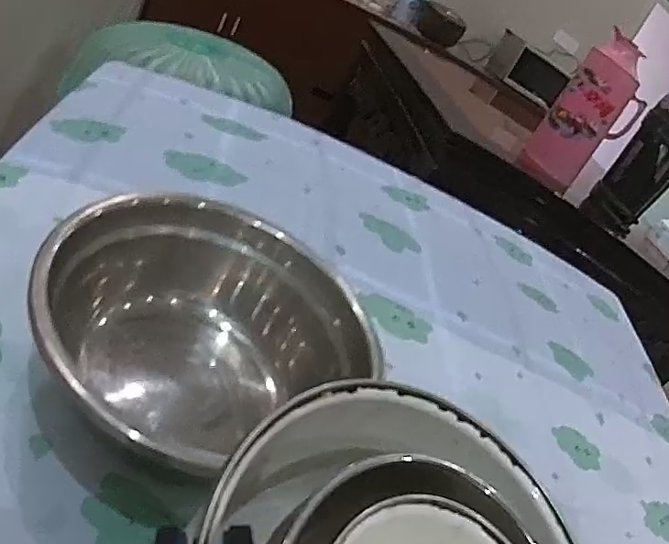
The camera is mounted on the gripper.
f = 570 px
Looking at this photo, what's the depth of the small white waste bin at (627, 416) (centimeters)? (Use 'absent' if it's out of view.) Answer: absent
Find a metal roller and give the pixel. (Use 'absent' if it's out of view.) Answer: absent
Tell which is farther away: the steel bowl at (201, 335) or the surface at (318, 166). (Use 'absent' if it's out of view.) Answer: The surface at (318, 166) is the farther one.
